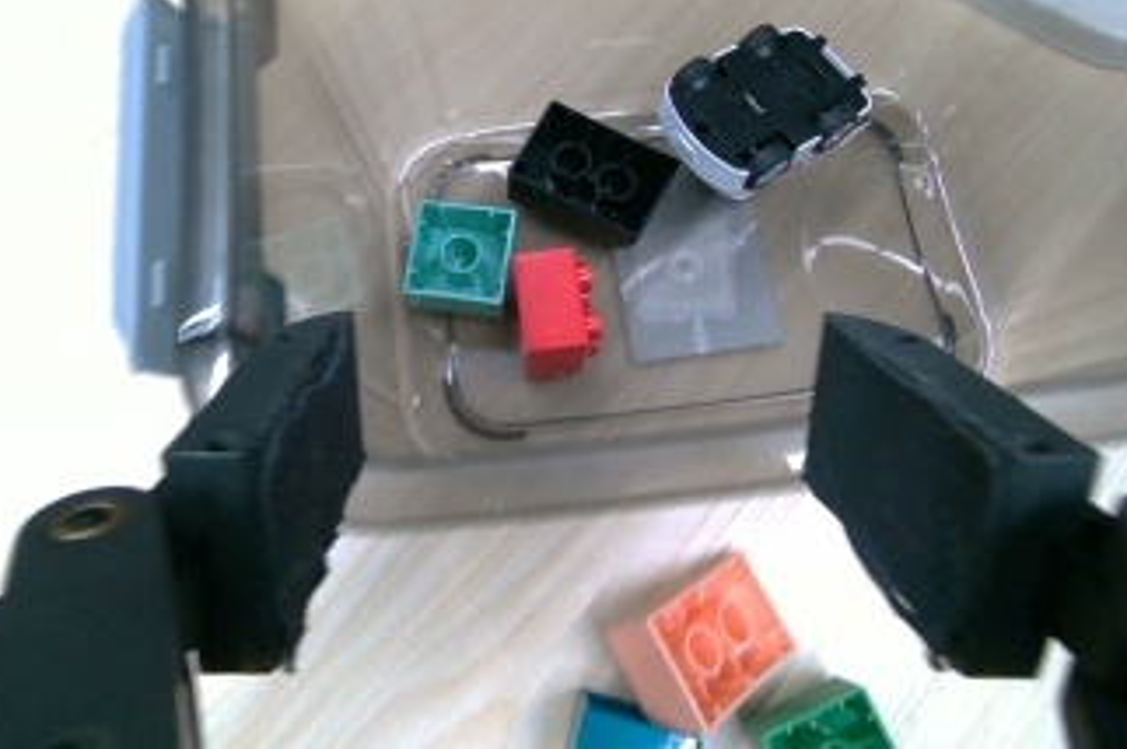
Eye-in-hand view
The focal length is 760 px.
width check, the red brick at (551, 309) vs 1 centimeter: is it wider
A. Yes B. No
A
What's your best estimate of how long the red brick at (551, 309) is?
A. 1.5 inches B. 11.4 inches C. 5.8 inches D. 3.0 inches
A
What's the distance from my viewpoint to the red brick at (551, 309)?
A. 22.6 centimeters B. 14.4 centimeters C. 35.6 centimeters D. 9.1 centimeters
A
